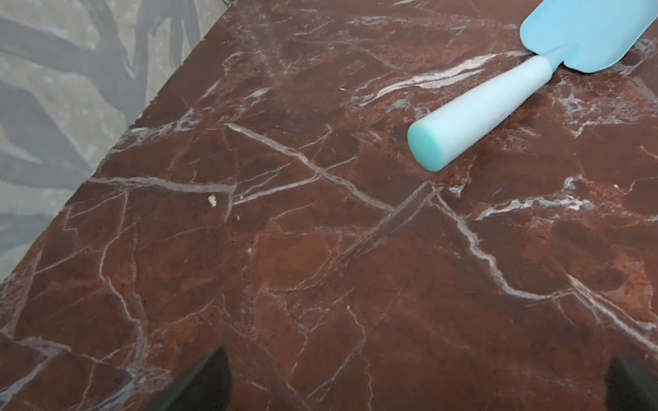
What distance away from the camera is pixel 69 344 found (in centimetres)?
21.8

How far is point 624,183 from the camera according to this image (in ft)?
0.542

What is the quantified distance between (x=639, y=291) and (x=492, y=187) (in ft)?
0.251

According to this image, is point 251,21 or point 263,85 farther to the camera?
point 251,21

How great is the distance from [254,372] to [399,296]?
0.065 m

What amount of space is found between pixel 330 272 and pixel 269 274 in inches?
1.21

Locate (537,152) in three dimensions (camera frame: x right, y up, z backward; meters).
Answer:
(0.113, 0.026, -0.191)

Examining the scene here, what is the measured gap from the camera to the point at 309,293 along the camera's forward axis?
19.1 centimetres

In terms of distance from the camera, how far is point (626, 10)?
207mm

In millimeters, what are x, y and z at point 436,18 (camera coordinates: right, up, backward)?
(86, 140, -290)

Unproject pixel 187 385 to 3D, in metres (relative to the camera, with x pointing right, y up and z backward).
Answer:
(-0.028, -0.034, -0.095)

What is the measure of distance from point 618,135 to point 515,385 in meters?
0.135

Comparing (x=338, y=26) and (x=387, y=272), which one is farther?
(x=338, y=26)

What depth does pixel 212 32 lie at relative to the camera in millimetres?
374

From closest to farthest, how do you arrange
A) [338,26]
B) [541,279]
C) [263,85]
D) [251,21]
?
[541,279], [263,85], [338,26], [251,21]

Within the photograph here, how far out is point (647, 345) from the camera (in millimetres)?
130

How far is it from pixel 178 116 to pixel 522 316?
262mm

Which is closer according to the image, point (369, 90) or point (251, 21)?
point (369, 90)

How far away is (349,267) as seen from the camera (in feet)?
0.626

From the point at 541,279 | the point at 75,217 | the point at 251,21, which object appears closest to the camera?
the point at 541,279

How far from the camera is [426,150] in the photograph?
18.2 cm

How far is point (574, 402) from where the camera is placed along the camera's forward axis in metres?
0.130

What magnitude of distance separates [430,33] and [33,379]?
287 mm
